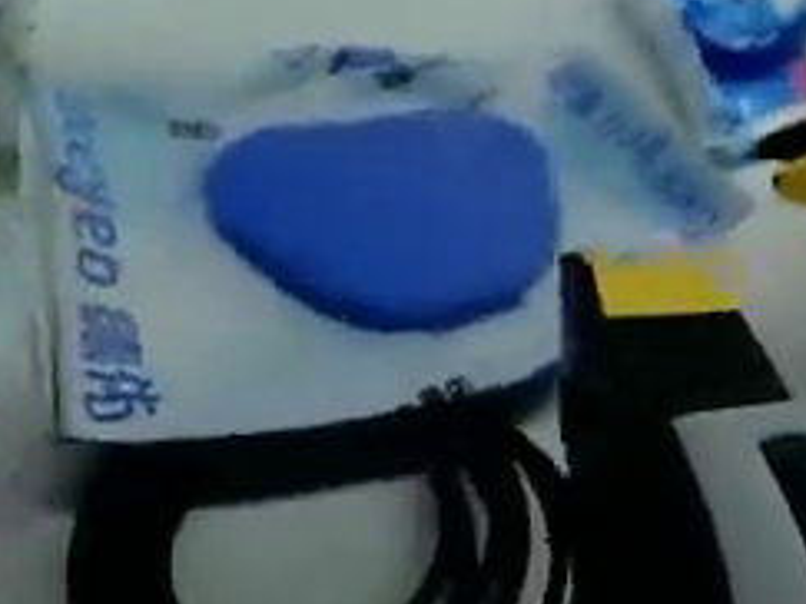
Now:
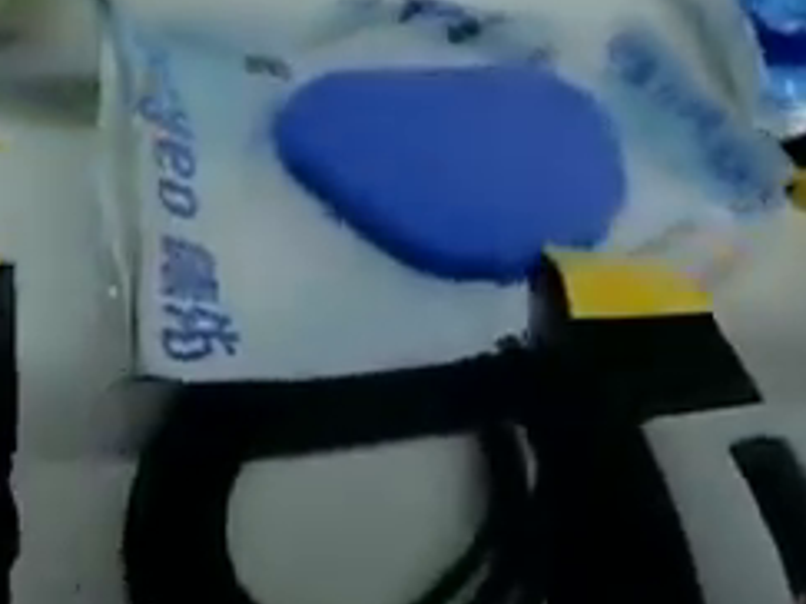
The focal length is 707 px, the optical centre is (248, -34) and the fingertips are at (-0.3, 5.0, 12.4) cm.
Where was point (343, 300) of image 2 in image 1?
[268, 358]
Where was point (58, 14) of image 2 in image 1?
out of view
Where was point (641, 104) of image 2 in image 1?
[583, 136]
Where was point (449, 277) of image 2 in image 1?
[378, 329]
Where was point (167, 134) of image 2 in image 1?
[86, 205]
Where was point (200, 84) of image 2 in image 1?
[126, 151]
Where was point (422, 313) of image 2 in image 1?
[350, 368]
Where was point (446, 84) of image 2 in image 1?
[379, 133]
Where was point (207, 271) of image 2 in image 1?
[130, 335]
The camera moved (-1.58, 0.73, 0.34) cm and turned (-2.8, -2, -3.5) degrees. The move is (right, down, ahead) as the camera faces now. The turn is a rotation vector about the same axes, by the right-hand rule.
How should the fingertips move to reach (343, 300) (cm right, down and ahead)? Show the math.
In image 1: (268, 358)
Lens distortion: too large to triangulate
Depth: about 13.9 cm
Right of the camera: about 2.0 cm
Down from the camera: about 7.2 cm
Offset = (right, down, depth) - fingertips = (2.0, 7.2, 13.9) - (-0.3, 5.0, 12.4) = (2.3, 2.2, 1.5) cm
Between the fingers? no
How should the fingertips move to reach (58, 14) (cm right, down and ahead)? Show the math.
In image 1: out of view, so can't triangulate
Depth: about 20.3 cm
Right of the camera = (x - centre x) * depth / focal length = (58 - 248) * 20.3 / 707 = -5.5 cm
Down from the camera = (y - centre y) * depth / focal length = (14 - (-34)) * 20.3 / 707 = 1.4 cm
Offset = (right, down, depth) - fingertips = (-5.5, 1.4, 20.3) - (-0.3, 5.0, 12.4) = (-5.2, -3.6, 7.9) cm
Between the fingers? no
